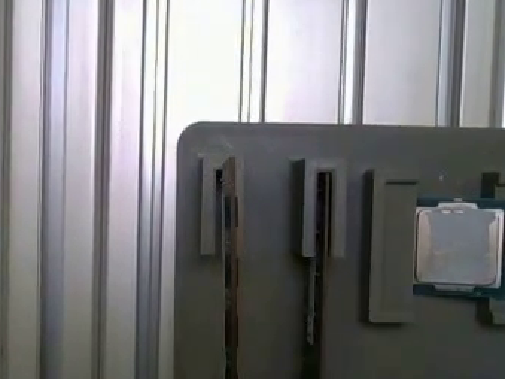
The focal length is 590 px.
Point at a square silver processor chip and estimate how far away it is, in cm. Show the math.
Pixel: (459, 235)
Edge pixels: (458, 294), (463, 201)
Apparent size = √((463 - 458)² + (294 - 201)²) = 93 px
Physical size ≈ 3.5 cm
Depth = focal length × physical size / apparent size = 590 × 3.5 / 93 = 22.2 cm
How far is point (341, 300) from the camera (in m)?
0.227
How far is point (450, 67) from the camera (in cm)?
23.0
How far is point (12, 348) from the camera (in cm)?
23.4
